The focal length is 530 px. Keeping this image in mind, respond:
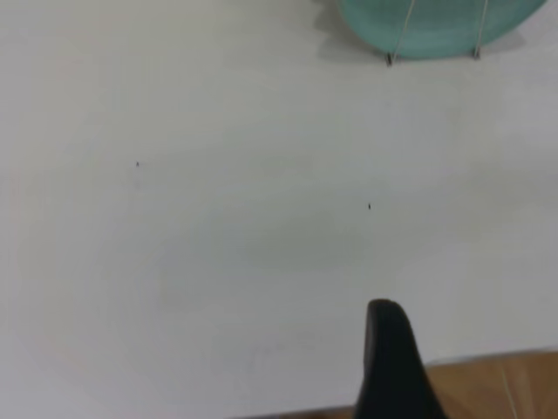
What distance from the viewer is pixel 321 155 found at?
0.490m

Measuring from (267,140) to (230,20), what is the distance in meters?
0.152

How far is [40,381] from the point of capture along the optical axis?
0.419 metres

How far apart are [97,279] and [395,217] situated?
258 mm

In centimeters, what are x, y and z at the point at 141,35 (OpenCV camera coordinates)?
(-14.9, -18.7, 55.9)

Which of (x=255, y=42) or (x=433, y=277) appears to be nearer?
(x=433, y=277)

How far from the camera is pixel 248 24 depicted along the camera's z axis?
0.558 m

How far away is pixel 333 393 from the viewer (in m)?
0.404

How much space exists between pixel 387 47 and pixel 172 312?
1.035 feet

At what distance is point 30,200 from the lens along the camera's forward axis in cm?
48.6

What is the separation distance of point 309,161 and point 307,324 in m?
0.149

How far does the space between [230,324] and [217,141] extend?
6.84 inches

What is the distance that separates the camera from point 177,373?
41.6cm

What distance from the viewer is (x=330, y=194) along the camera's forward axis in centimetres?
47.3

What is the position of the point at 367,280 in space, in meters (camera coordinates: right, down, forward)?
(0.068, 0.053, 0.439)

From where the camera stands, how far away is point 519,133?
0.489m

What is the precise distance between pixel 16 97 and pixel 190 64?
0.174 m

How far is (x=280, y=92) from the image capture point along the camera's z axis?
1.710 ft

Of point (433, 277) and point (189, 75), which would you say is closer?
point (433, 277)

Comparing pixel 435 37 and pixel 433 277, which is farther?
pixel 435 37

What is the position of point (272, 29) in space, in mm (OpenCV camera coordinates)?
(-13, -193, 554)
